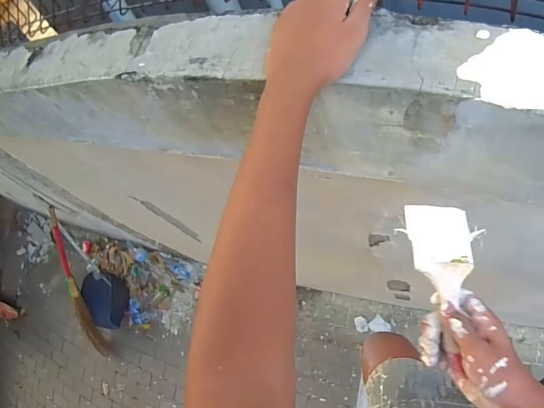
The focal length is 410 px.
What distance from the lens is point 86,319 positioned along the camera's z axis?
7.841ft

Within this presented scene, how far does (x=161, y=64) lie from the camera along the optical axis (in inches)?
17.82

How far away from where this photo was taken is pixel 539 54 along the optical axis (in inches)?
11.87

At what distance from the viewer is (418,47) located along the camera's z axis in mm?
351

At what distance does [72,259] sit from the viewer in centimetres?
270.7

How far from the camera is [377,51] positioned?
0.368 m

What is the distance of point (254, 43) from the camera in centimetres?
41.8

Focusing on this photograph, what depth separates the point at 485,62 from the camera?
1.061 ft

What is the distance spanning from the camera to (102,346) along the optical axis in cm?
243.0
